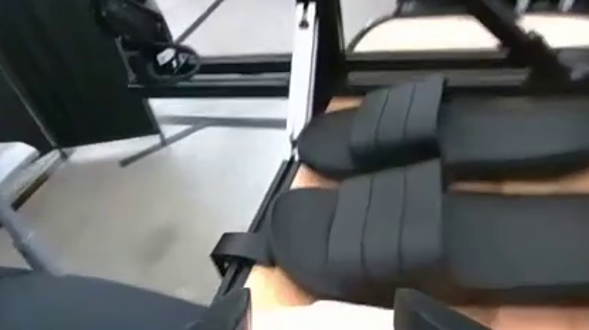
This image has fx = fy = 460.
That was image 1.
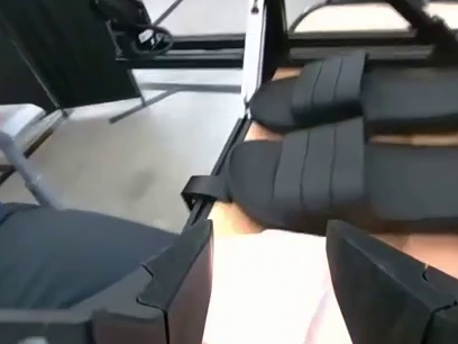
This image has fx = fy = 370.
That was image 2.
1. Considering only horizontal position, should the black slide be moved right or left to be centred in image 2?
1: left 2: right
1
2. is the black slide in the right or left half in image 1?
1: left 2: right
2
